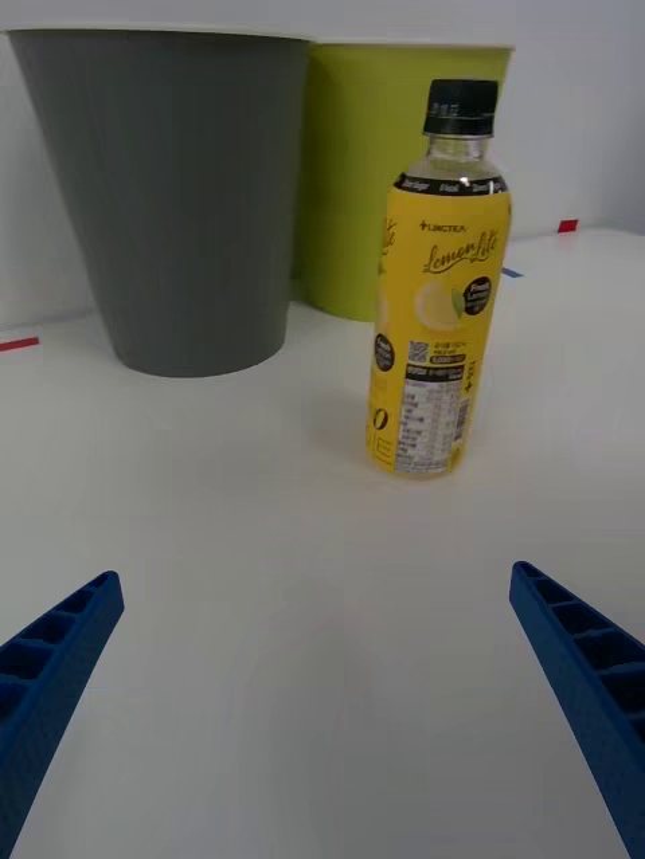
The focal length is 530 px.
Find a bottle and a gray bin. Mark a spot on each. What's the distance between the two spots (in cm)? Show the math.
Bottle: pixel (432, 287), depth ≈ 25.6 cm
Gray bin: pixel (174, 188), depth ≈ 34.0 cm
Gap in the image plane ≈ 17.3 cm
Depth gap = 34.0 - 25.6 = 8.4 cm
Distance = √(gap in the image plane² + depth gap²) = √(17.3² + 8.4²) = 19.2 cm
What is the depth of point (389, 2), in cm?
54.3
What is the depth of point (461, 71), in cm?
40.4
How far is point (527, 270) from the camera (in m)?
0.678
